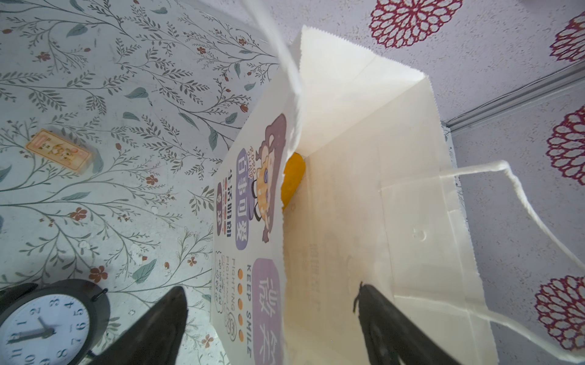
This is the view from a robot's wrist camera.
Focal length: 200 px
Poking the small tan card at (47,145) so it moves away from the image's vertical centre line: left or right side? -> right
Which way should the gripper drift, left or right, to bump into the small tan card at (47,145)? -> left
